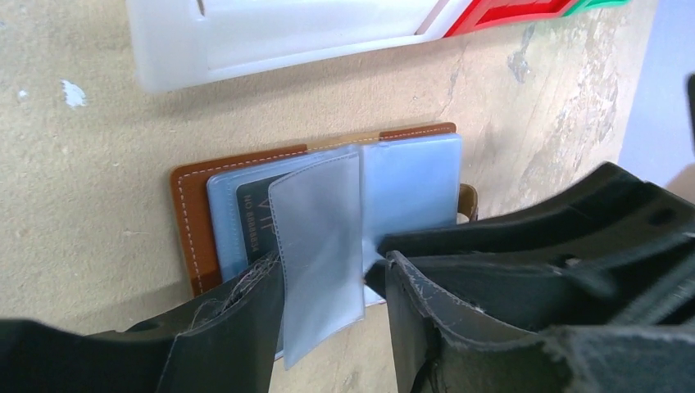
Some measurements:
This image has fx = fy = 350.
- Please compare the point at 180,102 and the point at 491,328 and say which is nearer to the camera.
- the point at 491,328
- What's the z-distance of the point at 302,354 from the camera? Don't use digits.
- one hundred seventy-seven millimetres
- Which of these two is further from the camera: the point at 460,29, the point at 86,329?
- the point at 460,29
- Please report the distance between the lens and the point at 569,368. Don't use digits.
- thirty-two millimetres
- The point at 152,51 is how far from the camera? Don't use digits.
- seventy-seven millimetres
